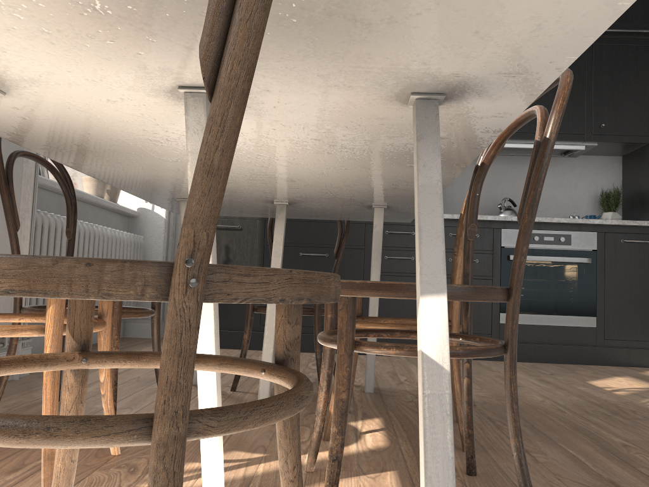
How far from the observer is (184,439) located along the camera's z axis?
0.39m

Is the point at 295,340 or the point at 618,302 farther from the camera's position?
the point at 618,302

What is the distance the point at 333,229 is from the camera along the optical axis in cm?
376

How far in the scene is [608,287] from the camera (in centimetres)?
367

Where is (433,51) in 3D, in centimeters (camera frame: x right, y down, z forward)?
(14, -26, 74)

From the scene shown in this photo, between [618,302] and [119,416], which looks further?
[618,302]

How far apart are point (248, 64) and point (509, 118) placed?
736 millimetres

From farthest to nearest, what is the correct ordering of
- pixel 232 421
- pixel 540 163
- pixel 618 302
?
pixel 618 302 > pixel 540 163 > pixel 232 421

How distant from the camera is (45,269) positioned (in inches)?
15.1

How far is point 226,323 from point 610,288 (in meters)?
2.53

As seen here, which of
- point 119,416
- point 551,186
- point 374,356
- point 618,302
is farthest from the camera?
point 551,186

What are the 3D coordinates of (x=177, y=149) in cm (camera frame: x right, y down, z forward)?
(-35, -24, 135)

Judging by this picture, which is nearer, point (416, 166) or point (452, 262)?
point (416, 166)

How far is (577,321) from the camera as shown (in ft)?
12.0

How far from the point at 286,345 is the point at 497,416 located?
1.54 meters

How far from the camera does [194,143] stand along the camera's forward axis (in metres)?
0.94

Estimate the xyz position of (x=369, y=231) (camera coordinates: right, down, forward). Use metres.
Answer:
(0.30, -0.11, 3.75)

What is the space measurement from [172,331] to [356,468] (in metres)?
1.10

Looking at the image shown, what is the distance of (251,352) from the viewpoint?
360 centimetres

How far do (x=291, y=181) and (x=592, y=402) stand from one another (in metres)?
1.61

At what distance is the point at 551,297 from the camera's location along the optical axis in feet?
12.1

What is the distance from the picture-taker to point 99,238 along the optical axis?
339cm

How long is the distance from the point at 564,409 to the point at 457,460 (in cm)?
92
